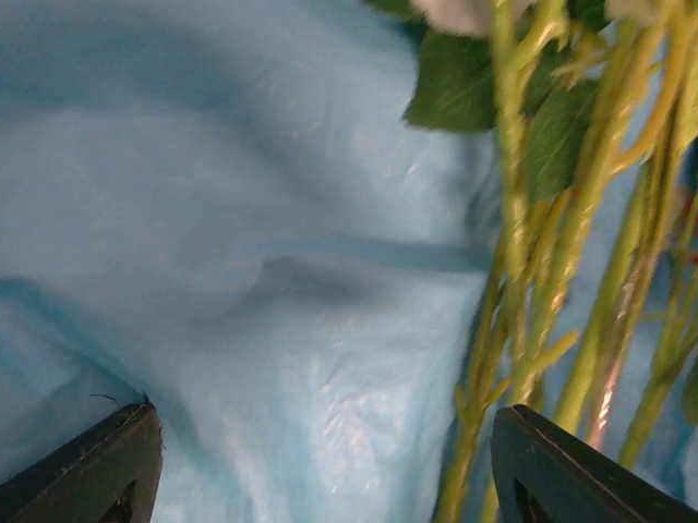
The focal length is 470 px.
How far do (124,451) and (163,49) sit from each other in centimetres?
7.1

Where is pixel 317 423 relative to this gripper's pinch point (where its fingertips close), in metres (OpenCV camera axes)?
(-0.003, 0.005, 0.019)

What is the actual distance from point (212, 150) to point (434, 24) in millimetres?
63

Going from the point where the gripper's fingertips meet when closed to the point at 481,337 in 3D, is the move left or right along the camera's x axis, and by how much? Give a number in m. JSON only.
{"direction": "right", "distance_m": 0.044}

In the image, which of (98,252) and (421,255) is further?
(421,255)

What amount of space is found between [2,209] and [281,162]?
0.052 metres

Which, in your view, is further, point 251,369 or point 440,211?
point 440,211

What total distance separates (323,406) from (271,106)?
71mm

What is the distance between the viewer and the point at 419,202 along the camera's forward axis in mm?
126

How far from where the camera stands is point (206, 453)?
99 millimetres

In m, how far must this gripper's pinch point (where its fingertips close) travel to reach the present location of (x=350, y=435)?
0.029

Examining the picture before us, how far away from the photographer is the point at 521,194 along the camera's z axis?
0.376 feet

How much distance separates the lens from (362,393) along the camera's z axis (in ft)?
0.401

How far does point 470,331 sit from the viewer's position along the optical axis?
0.145m

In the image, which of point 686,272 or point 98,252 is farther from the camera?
point 686,272

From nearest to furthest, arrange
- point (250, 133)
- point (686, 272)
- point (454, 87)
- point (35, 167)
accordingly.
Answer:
point (35, 167)
point (250, 133)
point (454, 87)
point (686, 272)

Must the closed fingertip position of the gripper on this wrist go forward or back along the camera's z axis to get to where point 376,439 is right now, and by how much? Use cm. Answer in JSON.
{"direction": "forward", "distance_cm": 3.3}

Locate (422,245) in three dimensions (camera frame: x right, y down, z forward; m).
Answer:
(0.019, -0.004, 0.128)

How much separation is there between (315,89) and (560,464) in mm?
83

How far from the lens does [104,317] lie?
0.084 meters

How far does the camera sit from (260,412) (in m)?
0.105

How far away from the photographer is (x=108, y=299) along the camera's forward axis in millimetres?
83

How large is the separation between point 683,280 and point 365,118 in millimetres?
216

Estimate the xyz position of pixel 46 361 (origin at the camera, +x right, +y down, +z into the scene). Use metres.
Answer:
(-0.053, 0.018, 0.079)

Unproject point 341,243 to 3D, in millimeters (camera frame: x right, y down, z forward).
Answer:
(-2, -4, 111)

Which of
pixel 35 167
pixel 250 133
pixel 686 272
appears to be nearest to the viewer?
pixel 35 167

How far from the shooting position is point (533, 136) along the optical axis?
0.359 feet
